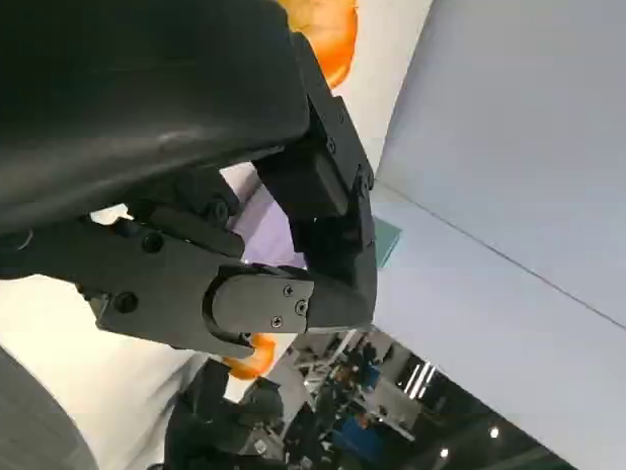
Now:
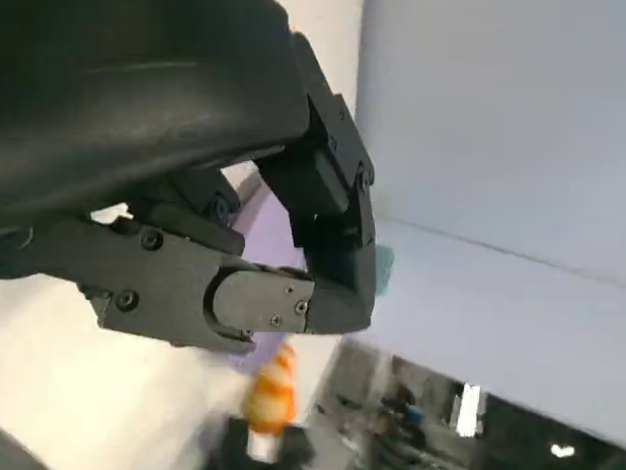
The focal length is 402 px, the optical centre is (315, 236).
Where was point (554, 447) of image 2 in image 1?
[489, 428]
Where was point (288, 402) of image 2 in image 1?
[267, 353]
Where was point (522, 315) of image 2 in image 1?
[502, 320]
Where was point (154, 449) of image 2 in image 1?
[140, 377]
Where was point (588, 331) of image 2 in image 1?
[558, 350]
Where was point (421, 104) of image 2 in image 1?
[472, 93]
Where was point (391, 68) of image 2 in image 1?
[453, 46]
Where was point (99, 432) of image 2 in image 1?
[98, 361]
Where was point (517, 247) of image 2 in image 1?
[519, 258]
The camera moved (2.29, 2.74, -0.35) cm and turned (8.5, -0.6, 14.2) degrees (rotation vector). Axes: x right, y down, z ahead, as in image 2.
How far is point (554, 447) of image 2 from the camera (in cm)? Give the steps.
Same point in image 1: (489, 428)
Lens distortion: small
Without the rotation = (489, 428) rotated by (-8.5, 0.6, -14.2) degrees = (561, 453)
Parallax in x = 561 - 554 = 7 px, too small to triangulate
Depth: about 270.1 cm
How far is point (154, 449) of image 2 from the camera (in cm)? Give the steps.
Same point in image 1: (140, 377)
Lens distortion: small
Without the rotation = (140, 377) rotated by (-8.5, 0.6, -14.2) degrees = (182, 489)
Parallax in y = 489 - 449 = 40 px
Pixels from centre = 489 - 236 = 253 px
Depth = (focal length * move down - pixels from centre * move ahead) / parallax = (402 * 2.74 - 253 * (-0.35)) / 40 = (1101.48 - (-88.55)) / 40 = 1190.03 / 40 = 29.8 cm
